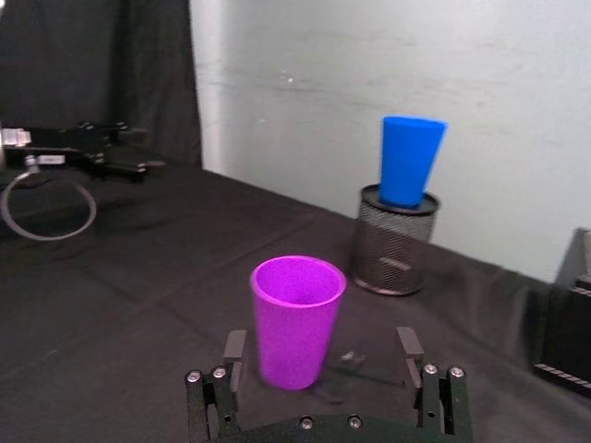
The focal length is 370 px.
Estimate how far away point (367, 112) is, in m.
0.831
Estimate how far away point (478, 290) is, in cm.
40.9
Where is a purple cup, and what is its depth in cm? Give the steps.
Pixel: (298, 290)
Endpoints: (268, 382), (305, 256)
Apparent span = sqrt((305 - 268)^2 + (382 - 256)^2) = 131 px
True span ≈ 9.4 cm
Depth = focal length * true span / apparent span = 370 * 9.4 / 131 = 26.5 cm
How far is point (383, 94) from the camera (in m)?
0.796
